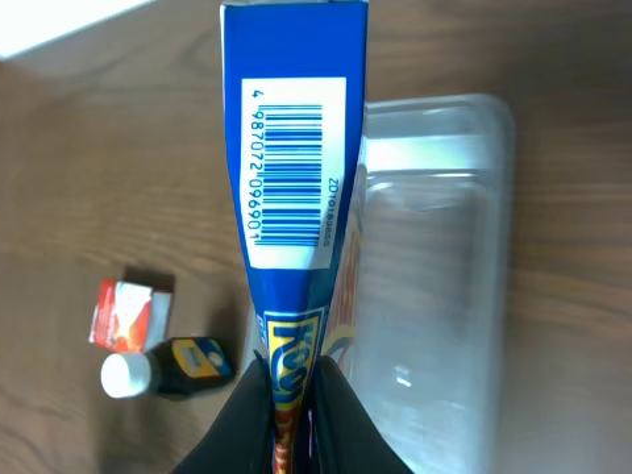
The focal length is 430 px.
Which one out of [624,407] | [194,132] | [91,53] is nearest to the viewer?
[624,407]

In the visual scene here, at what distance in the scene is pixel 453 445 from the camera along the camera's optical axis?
0.925 ft

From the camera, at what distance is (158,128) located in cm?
48.3

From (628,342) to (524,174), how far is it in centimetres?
11.5

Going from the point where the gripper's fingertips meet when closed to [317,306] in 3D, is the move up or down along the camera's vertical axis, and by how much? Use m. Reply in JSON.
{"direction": "up", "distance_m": 0.022}

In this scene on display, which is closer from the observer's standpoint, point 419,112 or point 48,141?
point 419,112

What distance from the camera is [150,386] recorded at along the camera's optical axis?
30.1 cm

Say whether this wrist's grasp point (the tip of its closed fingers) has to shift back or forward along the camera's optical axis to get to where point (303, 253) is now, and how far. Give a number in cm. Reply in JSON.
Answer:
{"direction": "back", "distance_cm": 1.7}

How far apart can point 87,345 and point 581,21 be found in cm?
55.4

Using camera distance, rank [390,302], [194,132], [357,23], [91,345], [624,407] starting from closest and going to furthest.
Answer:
1. [357,23]
2. [624,407]
3. [390,302]
4. [194,132]
5. [91,345]

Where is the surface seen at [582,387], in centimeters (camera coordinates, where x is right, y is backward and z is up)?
(15.4, -25.5, -8.7)

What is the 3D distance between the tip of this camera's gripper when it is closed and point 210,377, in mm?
273

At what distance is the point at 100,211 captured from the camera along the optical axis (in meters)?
0.514

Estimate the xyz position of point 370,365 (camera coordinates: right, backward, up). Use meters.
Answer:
(0.040, -0.317, -0.094)

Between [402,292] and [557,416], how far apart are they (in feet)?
0.385

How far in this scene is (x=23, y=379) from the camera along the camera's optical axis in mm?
542

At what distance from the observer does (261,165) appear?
77mm

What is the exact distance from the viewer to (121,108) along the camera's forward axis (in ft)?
1.732

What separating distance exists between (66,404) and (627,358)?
543 millimetres

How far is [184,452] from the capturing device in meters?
0.390

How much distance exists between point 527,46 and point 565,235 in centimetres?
13.3

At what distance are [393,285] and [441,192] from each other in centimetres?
7.5

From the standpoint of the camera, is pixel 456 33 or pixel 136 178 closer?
pixel 456 33

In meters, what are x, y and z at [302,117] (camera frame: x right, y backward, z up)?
(-0.003, -0.076, 0.021)

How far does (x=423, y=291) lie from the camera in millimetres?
307

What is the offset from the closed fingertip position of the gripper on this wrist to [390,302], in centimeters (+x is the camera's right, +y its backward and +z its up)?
(6.0, -22.2, -1.3)

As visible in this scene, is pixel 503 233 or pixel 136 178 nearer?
pixel 503 233
